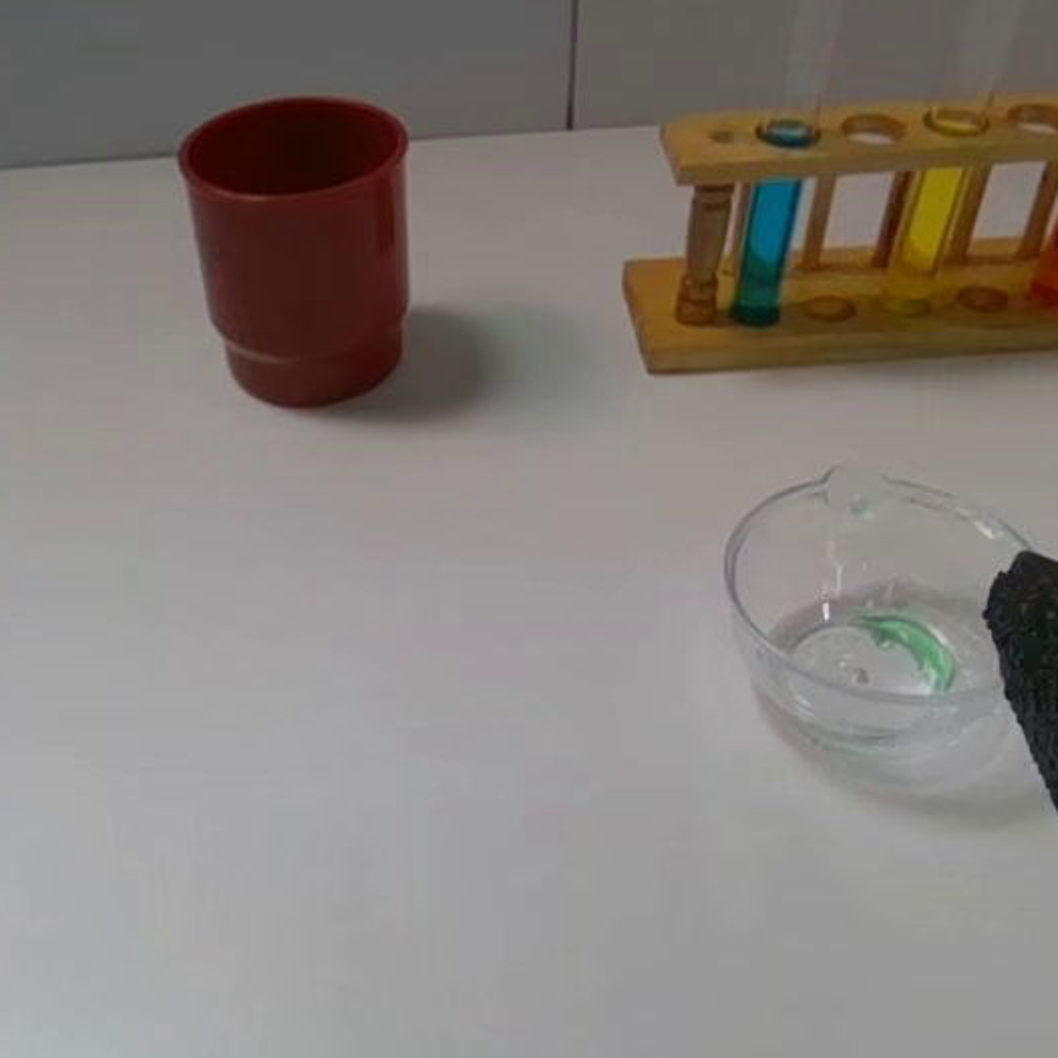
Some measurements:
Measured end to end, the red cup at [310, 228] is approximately 11.4 cm.
